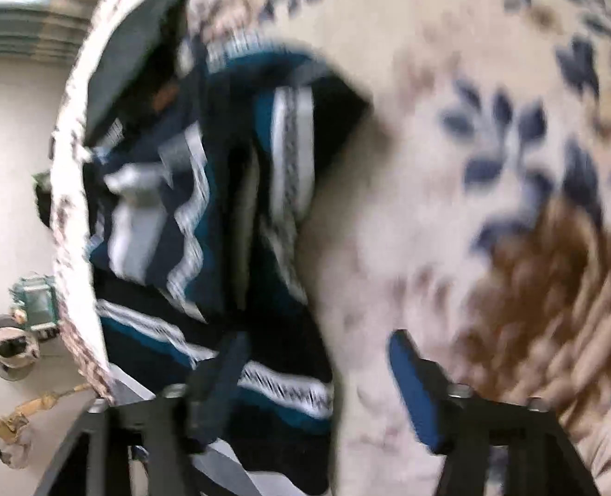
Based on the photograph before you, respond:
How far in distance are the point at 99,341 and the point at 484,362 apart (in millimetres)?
666

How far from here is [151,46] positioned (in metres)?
0.298

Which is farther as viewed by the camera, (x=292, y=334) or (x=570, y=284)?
(x=292, y=334)

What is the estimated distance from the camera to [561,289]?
0.125 metres

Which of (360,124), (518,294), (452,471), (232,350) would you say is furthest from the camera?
(360,124)

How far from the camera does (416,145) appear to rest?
0.173 m

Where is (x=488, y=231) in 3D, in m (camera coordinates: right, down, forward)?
(0.112, -0.011, 0.153)

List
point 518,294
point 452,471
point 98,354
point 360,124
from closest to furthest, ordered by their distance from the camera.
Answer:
1. point 452,471
2. point 518,294
3. point 360,124
4. point 98,354

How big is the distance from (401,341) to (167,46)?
452 mm

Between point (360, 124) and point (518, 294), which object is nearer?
point (518, 294)

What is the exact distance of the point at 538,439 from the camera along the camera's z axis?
0.143 ft

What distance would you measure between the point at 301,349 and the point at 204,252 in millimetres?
101

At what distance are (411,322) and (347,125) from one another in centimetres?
14.0

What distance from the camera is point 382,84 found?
0.181 m

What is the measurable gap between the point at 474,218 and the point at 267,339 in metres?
0.169

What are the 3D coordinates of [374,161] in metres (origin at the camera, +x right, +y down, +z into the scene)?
(0.046, -0.060, 0.189)

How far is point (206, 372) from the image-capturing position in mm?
85

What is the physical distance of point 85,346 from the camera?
54.0cm

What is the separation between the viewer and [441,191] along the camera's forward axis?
0.547 ft

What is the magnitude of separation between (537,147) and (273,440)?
306 millimetres

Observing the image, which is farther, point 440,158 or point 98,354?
point 98,354

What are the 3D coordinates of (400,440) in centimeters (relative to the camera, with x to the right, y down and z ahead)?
(7.0, 14.6, 17.4)

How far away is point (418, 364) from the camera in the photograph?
85 mm
